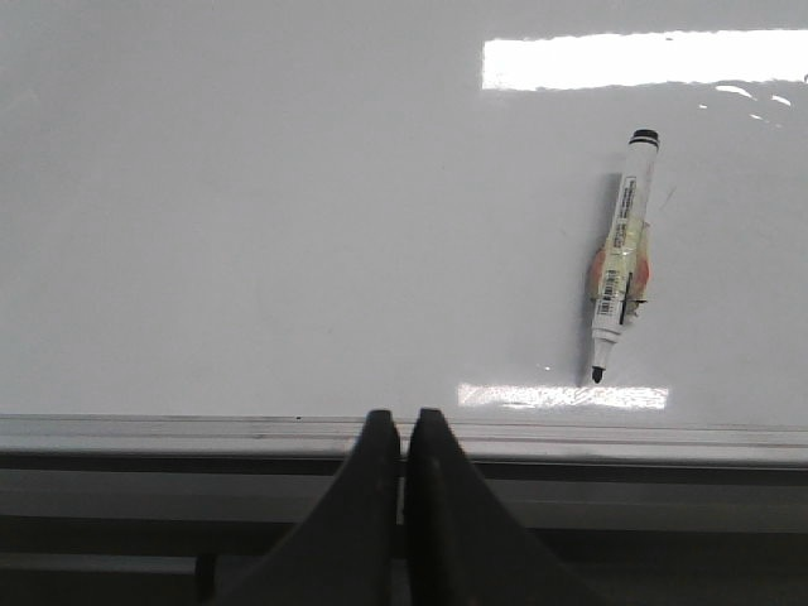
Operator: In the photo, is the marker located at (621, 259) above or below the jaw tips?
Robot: Above.
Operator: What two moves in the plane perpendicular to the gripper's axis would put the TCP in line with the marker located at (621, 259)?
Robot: Right 11.3 cm / down 3.1 cm.
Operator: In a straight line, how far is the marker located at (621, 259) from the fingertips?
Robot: 23.3 cm.
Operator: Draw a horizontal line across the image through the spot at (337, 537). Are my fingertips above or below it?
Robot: Above.
